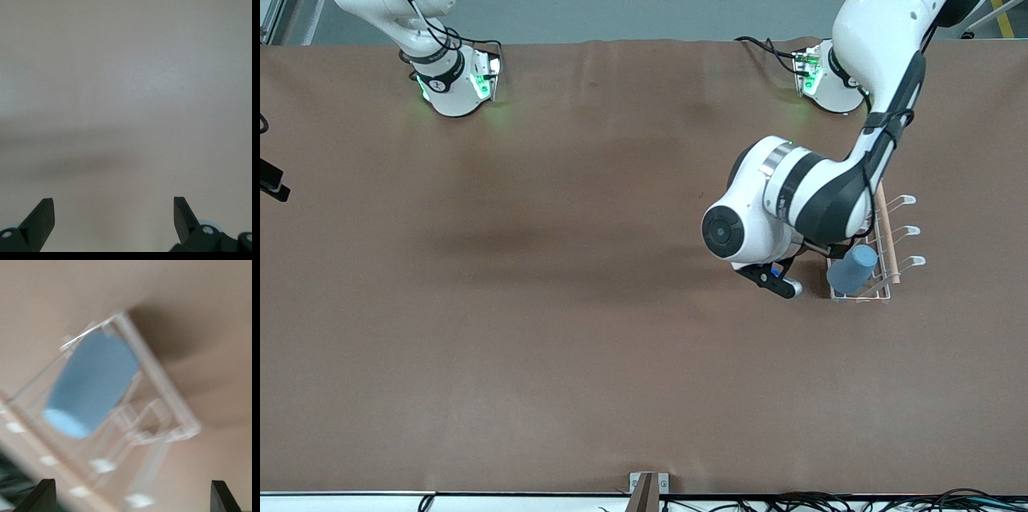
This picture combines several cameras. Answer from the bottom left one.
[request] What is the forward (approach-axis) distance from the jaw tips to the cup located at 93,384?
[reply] Approximately 0.108 m.
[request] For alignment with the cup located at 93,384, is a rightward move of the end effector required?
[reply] No.
